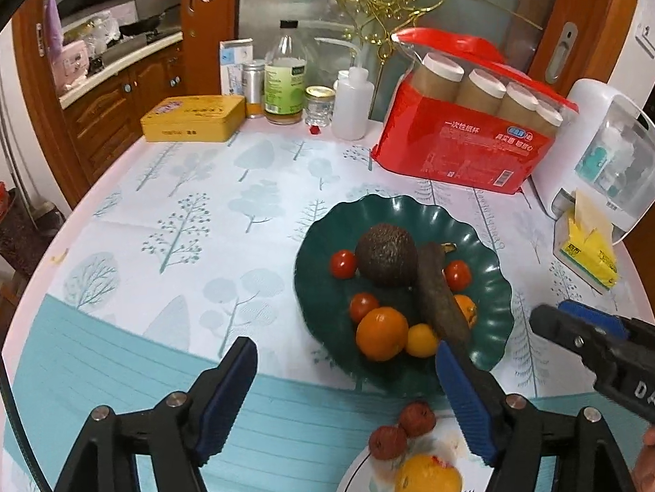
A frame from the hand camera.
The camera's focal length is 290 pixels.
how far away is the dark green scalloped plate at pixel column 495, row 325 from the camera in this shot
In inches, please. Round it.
11 in

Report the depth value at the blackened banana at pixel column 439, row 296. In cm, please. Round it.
24 cm

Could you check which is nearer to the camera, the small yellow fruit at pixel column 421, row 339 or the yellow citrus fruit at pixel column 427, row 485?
the yellow citrus fruit

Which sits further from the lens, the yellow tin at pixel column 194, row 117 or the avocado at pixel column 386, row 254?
the yellow tin

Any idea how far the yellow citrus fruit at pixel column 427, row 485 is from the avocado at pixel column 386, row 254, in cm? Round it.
20 cm

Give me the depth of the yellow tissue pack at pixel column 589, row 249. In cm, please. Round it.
34 cm

